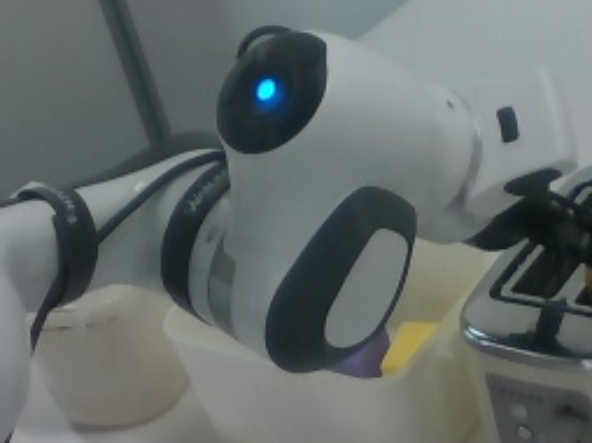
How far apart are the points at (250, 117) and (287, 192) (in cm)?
4.3
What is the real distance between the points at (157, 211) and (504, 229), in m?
0.21
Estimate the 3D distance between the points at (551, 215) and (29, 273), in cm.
33.0
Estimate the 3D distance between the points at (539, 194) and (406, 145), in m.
0.15
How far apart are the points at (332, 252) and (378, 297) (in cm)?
4.5
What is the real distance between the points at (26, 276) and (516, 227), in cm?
30.1
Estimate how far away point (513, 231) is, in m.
0.88
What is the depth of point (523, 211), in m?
0.87
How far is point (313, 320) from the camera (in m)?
0.74
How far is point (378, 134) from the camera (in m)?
0.73
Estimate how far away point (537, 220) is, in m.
0.88
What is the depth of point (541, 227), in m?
0.89
